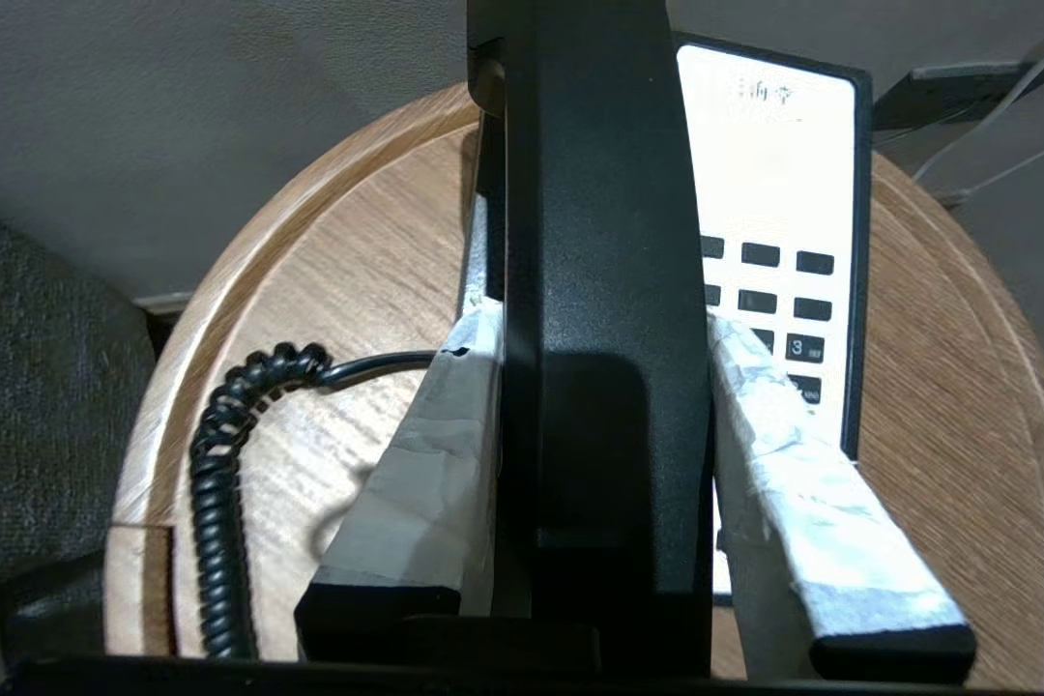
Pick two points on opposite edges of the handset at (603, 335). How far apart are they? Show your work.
Physical span ≈ 3.1 cm
Endpoints: (505, 343), (706, 328)
Span in pixels = √((706 − 505)² + (343 − 328)²) = 202 px
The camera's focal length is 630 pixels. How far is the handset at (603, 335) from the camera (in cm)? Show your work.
Depth = focal length × physical span / span in pixels = 630 × 3.1 / 202 = 9.7 cm
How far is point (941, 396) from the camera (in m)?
0.286
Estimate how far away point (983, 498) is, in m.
0.285
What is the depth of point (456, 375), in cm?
9.3
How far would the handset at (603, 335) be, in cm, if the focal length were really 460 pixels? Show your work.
Depth = focal length × physical span / span in pixels = 460 × 3.1 / 202 = 7.1 cm
